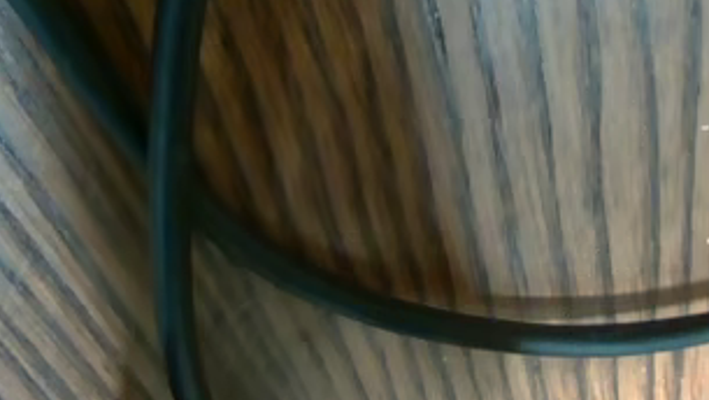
Question: Is distance camera to the spot at column 105, row 180 smaller than 5 in? (yes/no)
Answer: Yes.

Question: which one is more distant the spot at column 84, row 1 or the spot at column 221, row 347
Answer: The spot at column 221, row 347.

Question: What's the range from the camera to the spot at column 696, row 52?
Answer: 3.3 in.

Question: how about the spot at column 154, row 208, is it farther than 5 in from the camera
(yes/no)
Answer: No.

Question: Guess how far the spot at column 505, row 115 is from the lens.
Answer: 3.3 in.

Question: Estimate depth: the spot at column 454, row 117.
Answer: 3.2 in.

